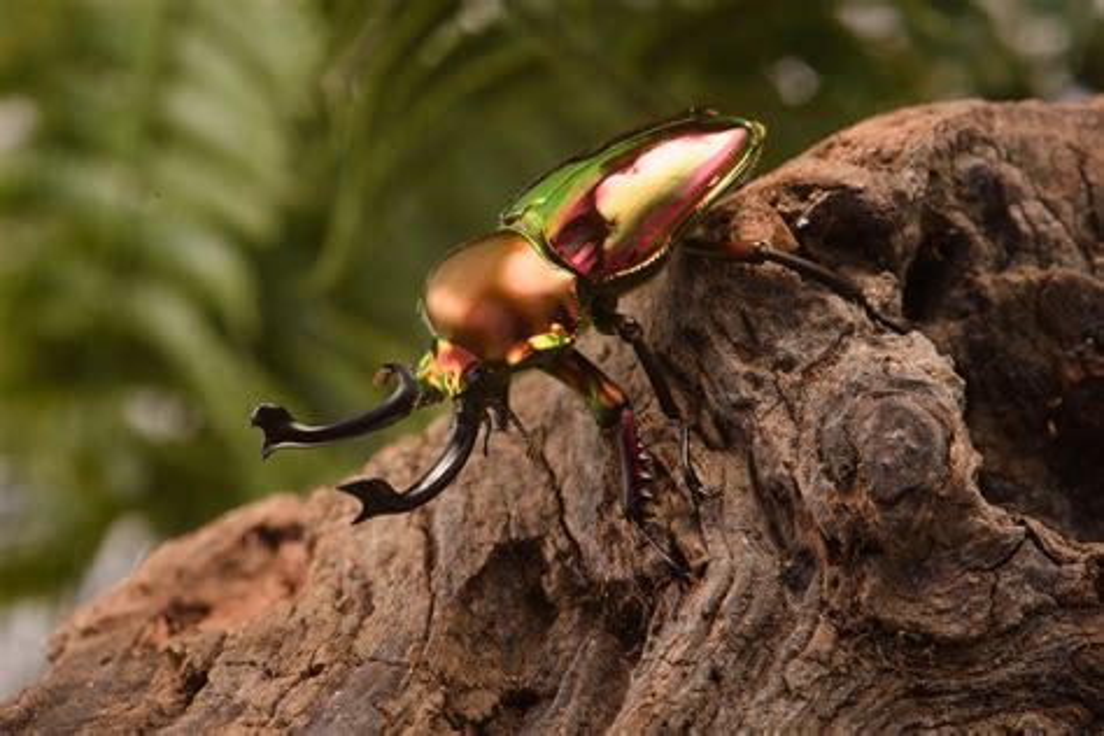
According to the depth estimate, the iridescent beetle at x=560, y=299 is 185 mm from the camera.
